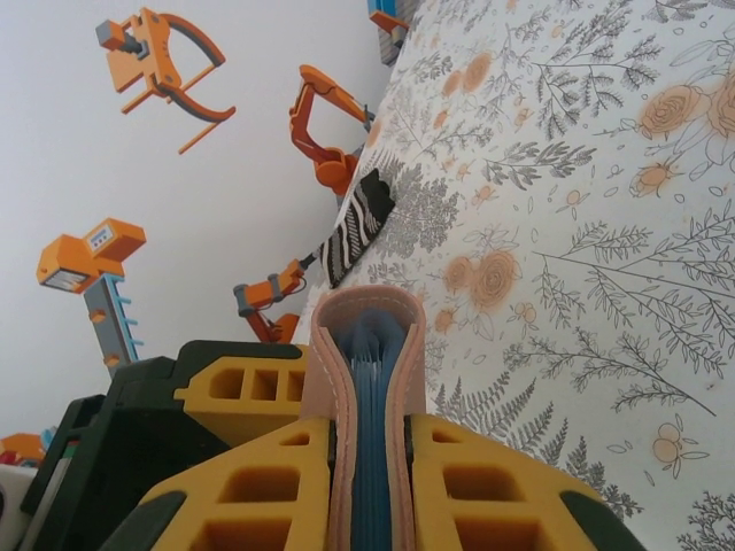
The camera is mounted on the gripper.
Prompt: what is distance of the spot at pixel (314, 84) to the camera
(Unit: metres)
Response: It's 0.679 m away.

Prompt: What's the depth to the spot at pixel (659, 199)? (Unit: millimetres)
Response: It's about 228 mm away.

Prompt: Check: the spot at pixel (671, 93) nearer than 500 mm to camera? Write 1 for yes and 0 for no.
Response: 1

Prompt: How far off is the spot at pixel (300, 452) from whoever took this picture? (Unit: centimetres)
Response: 7.4 cm or so.

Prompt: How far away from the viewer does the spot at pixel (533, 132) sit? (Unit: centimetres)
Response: It's about 33.0 cm away.

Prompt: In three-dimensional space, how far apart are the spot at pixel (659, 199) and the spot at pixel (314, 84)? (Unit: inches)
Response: roughly 22.2 in

